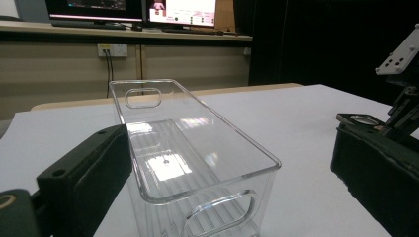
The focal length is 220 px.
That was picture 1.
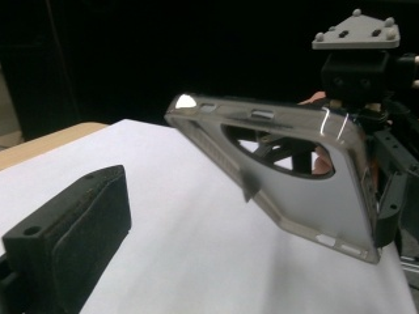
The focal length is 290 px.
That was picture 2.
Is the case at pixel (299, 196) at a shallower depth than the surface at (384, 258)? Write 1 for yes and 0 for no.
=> 1
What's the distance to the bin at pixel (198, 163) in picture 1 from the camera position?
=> Close to 27.4 cm.
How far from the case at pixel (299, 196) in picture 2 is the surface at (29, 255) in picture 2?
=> About 14.1 cm, straight-line.
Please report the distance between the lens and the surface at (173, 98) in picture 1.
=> It's roughly 35.0 cm from the lens.
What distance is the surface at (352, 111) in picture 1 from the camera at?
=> Somewhere near 50.6 cm.
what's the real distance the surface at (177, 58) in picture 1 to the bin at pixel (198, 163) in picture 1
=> I'd say 147.1 cm.
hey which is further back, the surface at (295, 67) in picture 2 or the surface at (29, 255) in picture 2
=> The surface at (295, 67) in picture 2 is further.
